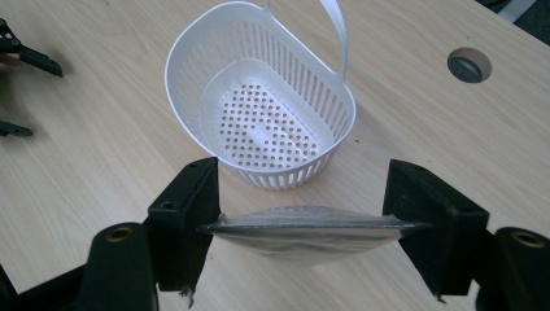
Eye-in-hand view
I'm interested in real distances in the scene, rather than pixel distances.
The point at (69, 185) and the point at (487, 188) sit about 44.2 centimetres from each other.
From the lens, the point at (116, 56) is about 35.6 centimetres away.
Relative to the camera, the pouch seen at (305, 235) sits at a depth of 7.8 centimetres.
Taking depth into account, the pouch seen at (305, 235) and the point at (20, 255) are 34.9 centimetres apart.
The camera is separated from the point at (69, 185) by 30.7 centimetres.
